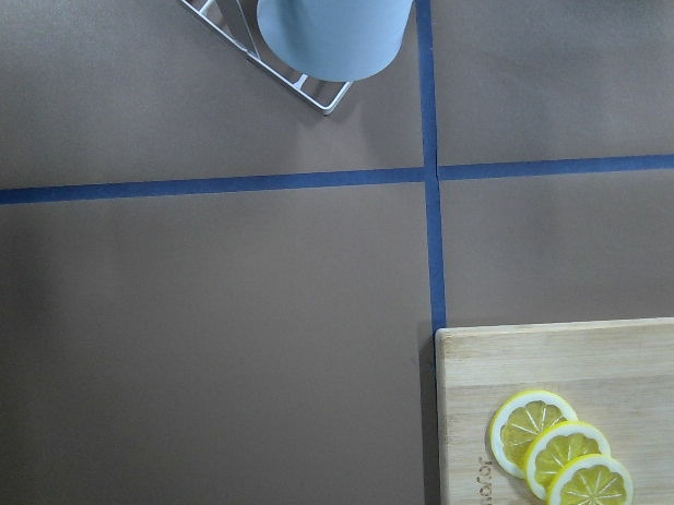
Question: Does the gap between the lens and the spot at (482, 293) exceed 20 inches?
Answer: No.

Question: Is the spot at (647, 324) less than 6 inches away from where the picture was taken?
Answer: No.

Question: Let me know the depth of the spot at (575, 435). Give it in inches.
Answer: 12.8 inches.

